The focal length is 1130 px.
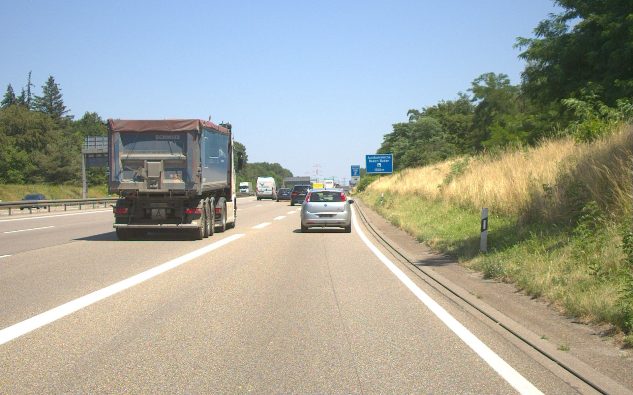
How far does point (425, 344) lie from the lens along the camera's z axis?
10.9 metres

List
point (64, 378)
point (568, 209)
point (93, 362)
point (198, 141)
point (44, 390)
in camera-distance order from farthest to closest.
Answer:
point (198, 141), point (568, 209), point (93, 362), point (64, 378), point (44, 390)

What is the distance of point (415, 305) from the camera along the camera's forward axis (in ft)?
47.4

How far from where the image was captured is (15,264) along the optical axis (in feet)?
69.4

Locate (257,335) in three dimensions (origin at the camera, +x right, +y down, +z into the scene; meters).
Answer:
(-0.57, 1.42, 11.33)

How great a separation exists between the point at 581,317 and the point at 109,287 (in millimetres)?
7268

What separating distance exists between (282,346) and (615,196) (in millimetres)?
10278

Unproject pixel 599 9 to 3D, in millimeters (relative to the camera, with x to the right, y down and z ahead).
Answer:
(10368, -6668, 41110)

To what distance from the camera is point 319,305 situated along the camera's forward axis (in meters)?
14.4

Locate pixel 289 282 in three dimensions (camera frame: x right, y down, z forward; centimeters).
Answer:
(-39, 139, 1776)

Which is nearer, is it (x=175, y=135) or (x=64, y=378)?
(x=64, y=378)

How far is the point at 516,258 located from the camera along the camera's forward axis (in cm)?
1990

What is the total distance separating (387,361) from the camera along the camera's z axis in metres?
9.82

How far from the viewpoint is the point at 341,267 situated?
836 inches

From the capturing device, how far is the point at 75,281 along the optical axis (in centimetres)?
1757

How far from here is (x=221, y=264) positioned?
69.6 feet

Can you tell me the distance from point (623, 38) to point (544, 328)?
93.3 ft

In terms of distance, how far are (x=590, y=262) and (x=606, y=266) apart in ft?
0.78

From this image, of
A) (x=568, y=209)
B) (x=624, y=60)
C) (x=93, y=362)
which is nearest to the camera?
(x=93, y=362)

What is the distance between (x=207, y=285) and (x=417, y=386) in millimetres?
8636

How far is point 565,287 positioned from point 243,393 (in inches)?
297

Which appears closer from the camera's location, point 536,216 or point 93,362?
point 93,362

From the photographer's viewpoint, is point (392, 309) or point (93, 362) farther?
point (392, 309)
